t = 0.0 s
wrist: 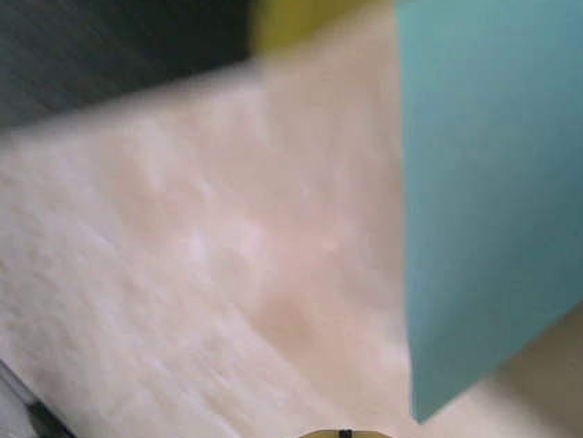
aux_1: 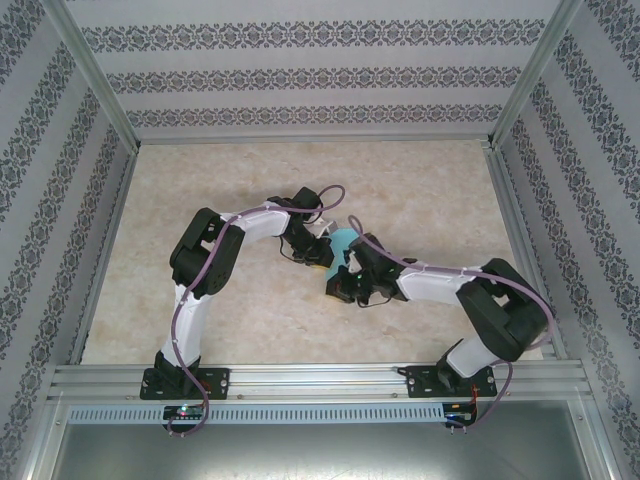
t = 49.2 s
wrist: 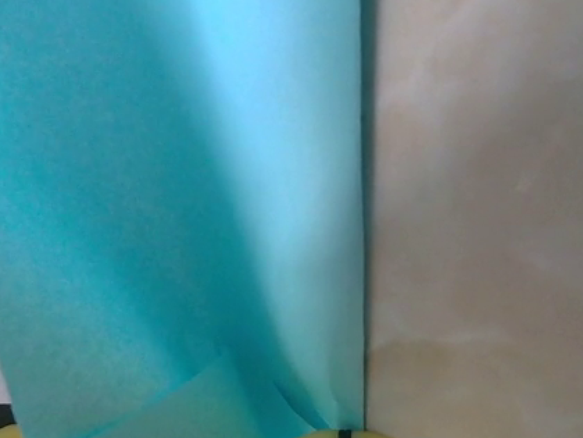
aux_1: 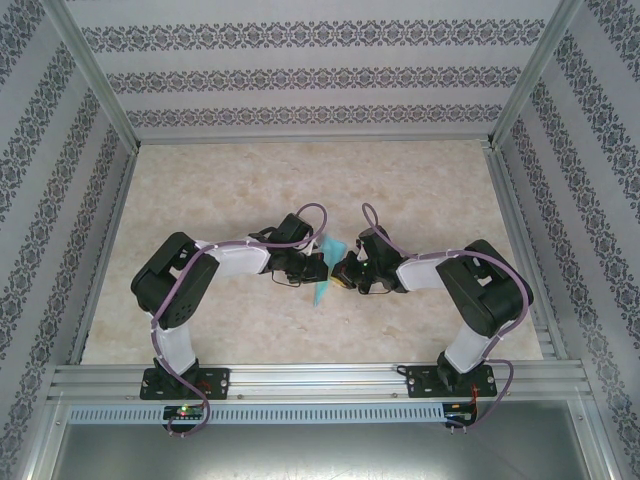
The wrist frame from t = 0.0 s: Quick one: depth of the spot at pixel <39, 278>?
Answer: Approximately 32 cm.
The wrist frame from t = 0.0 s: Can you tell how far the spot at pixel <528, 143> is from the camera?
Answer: Looks like 8 cm.
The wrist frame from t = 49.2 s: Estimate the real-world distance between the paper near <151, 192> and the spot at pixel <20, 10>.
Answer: Best guess: 3 cm.
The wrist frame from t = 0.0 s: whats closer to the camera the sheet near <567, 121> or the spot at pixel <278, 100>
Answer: The nearer one is the sheet near <567, 121>.
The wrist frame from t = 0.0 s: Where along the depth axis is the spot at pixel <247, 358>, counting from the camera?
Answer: The depth is 16 cm.
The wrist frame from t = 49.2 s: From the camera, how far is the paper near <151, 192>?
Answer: The paper near <151, 192> sits about 8 cm away.
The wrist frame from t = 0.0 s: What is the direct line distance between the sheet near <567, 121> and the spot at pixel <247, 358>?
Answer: 12 cm
